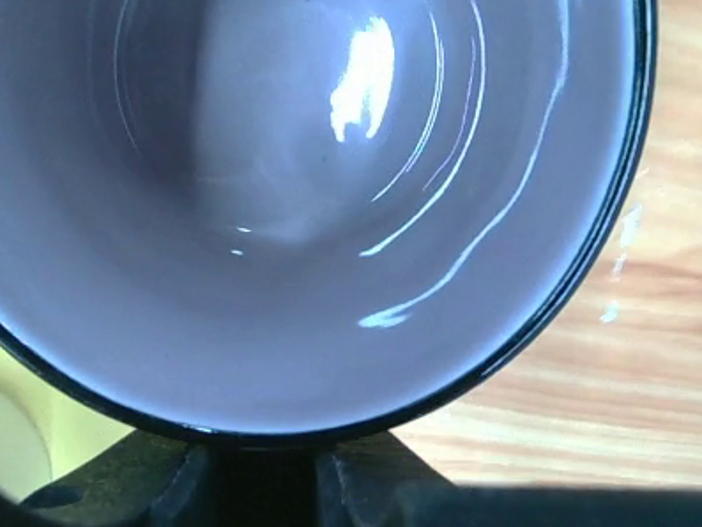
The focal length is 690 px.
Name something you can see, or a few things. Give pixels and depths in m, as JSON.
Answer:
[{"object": "grey-purple cup", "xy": [257, 128], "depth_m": 0.139}]

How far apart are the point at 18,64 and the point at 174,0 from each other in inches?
1.56

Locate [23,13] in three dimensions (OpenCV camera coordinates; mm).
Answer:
(-47, -36, 96)

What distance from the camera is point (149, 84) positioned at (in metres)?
0.129

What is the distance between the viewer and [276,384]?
0.321 ft

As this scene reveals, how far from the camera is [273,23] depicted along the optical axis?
13.5cm

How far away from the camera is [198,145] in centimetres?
13.6

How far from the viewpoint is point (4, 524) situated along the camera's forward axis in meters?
0.034

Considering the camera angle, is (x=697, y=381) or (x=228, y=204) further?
(x=697, y=381)

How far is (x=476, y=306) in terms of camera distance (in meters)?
0.096

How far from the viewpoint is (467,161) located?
4.57 inches

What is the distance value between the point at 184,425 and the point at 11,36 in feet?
0.197

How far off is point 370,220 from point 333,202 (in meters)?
0.011

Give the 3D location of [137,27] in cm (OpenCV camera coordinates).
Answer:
(-3.9, -4.3, 12.5)

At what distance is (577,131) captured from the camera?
0.093m

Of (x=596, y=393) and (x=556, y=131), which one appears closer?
(x=556, y=131)

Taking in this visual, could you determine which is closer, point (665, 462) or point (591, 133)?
point (591, 133)
